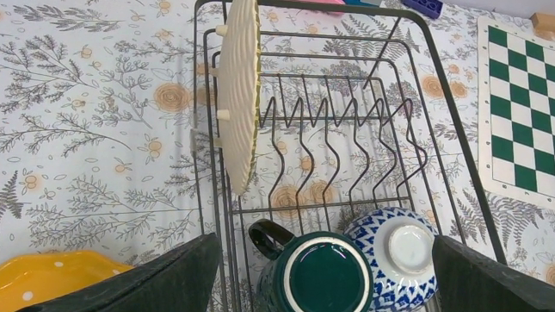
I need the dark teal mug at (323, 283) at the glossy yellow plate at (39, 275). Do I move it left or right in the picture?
left
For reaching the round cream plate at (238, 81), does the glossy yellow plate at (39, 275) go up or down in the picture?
up
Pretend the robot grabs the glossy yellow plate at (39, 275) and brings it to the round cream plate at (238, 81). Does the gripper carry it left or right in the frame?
right
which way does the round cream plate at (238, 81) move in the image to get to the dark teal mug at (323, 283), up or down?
down
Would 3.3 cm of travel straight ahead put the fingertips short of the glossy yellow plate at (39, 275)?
Yes
